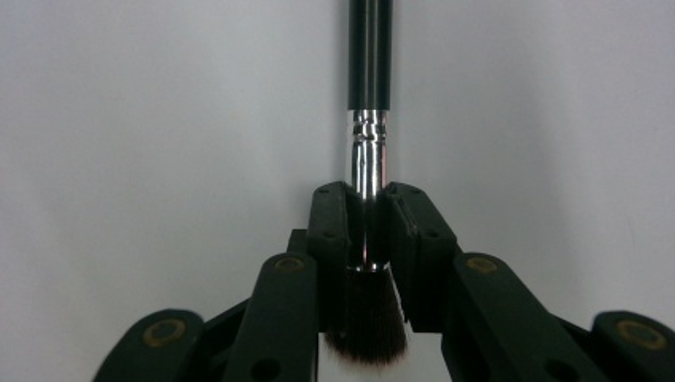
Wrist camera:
- What's the distance to the makeup brush located at [368, 78] from the camera position? Use a full sentence.
- By my estimate, the makeup brush located at [368, 78] is 0.078 metres from the camera.
- In this picture, how far from the camera is the surface at [62, 300]? Use a full sentence.
- Relative to the camera, the surface at [62, 300] sits at a depth of 0.102 metres.
- What's the distance to the surface at [217, 234] from the camera position? Use a full sentence.
- Along the camera's viewing axis, the surface at [217, 234] is 0.101 metres out.
- From where this photo was taken, how far away is the surface at [50, 229]? Use a full sentence.
- The range from the camera to the surface at [50, 229] is 0.098 metres.
- Estimate the distance from the camera to the surface at [62, 46]. Use a full sentence.
- From where the picture was taken, the surface at [62, 46] is about 0.091 metres away.
